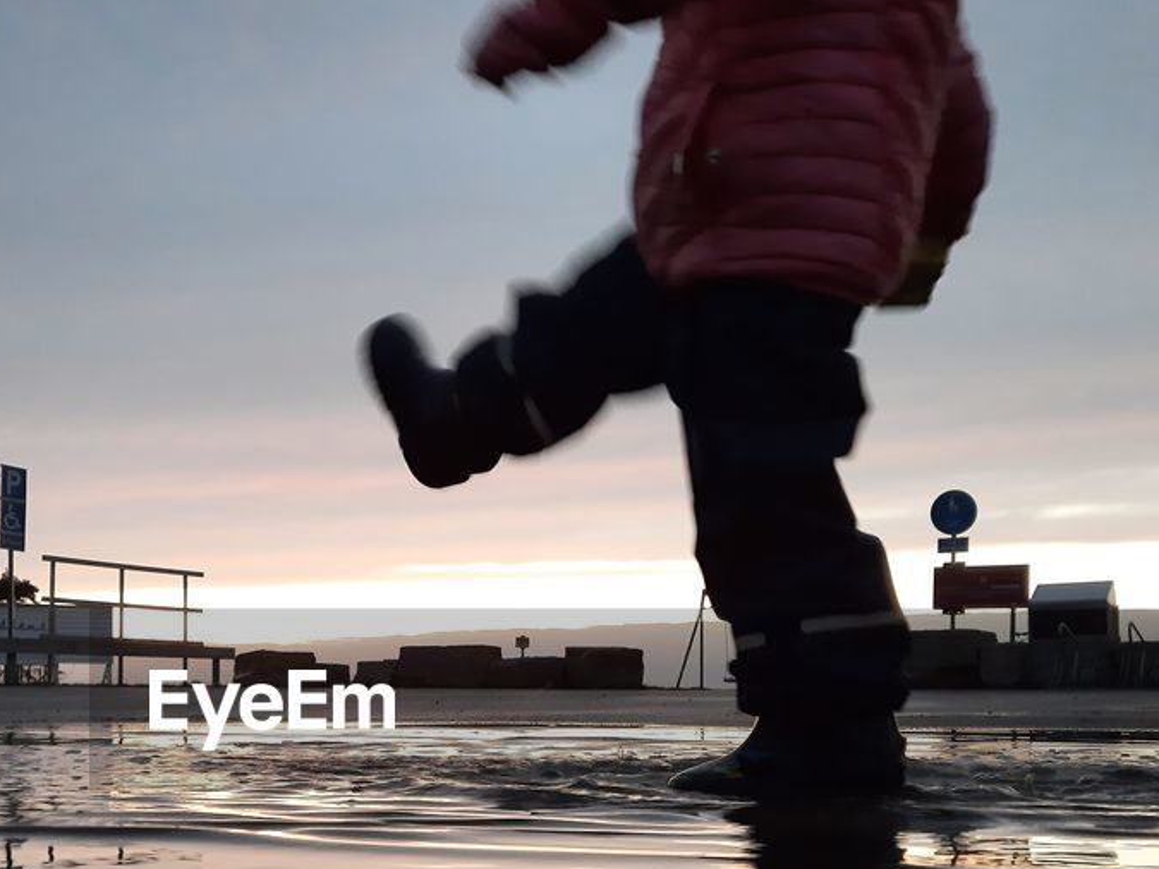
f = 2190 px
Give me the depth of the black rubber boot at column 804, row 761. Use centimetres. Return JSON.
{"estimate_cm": 176.7}
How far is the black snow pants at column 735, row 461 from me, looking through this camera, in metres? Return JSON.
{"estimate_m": 1.739}
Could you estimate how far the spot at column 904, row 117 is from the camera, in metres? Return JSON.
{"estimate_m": 1.764}
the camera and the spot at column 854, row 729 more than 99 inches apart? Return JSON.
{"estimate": false}
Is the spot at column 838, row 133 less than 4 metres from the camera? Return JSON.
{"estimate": true}
